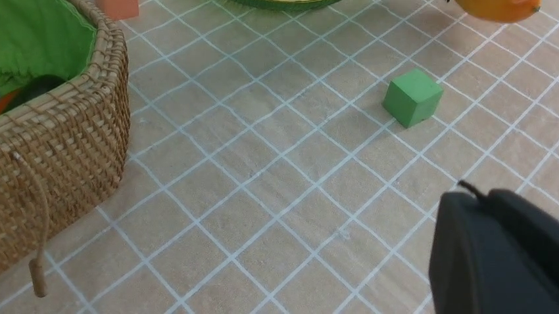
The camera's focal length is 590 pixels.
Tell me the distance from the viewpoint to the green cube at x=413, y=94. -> 0.546 meters
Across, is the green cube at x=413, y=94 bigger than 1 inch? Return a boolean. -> true
